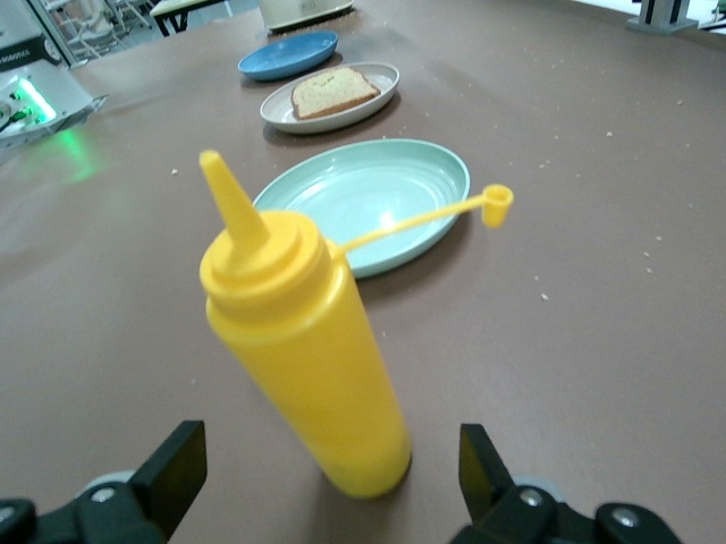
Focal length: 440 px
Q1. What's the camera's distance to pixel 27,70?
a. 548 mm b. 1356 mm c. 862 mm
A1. c

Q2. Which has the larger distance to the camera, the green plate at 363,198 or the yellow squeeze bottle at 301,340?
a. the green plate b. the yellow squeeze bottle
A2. a

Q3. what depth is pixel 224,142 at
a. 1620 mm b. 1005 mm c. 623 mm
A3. c

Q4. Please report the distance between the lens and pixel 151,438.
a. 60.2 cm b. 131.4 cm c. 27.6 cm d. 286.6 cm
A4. c

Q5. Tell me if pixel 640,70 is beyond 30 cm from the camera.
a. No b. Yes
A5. b

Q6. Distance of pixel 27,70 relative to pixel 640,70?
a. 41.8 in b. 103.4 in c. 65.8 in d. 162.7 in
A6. a

